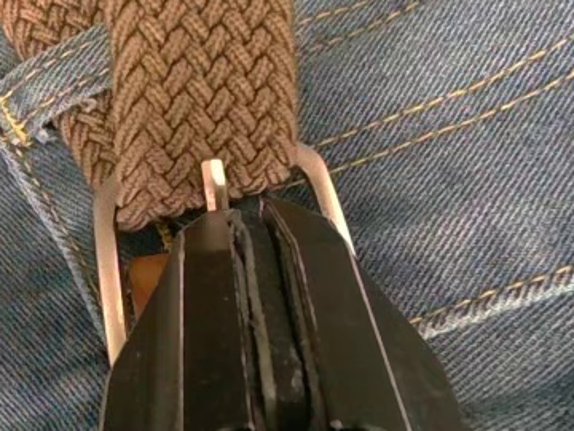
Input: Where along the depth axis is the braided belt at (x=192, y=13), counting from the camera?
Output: Approximately 9.3 centimeters
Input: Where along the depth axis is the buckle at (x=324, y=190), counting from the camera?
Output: Approximately 9.9 centimeters
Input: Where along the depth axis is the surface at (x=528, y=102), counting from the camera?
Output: Approximately 11.3 centimeters
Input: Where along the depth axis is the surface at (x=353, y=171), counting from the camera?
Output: Approximately 11.4 centimeters
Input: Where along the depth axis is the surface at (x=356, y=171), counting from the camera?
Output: Approximately 11.4 centimeters
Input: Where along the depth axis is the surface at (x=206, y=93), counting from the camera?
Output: Approximately 9.5 centimeters
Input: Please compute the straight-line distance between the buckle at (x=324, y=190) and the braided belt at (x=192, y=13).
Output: Approximately 3.4 centimeters
